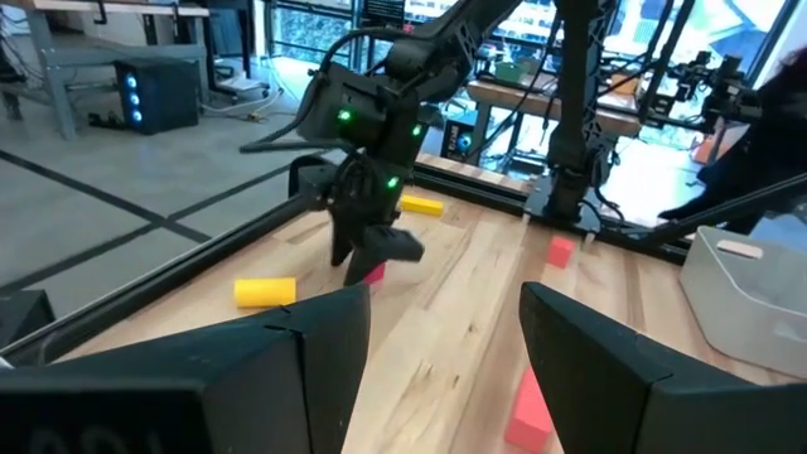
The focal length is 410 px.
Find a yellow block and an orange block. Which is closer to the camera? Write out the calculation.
Yellow block: pixel (259, 291), depth ≈ 42.5 cm
Orange block: pixel (527, 433), depth ≈ 33.2 cm
Depths: 33.2 < 42.5
Closer to the camera: orange block
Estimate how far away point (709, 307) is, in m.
0.506
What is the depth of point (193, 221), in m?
2.061
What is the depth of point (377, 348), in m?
0.413
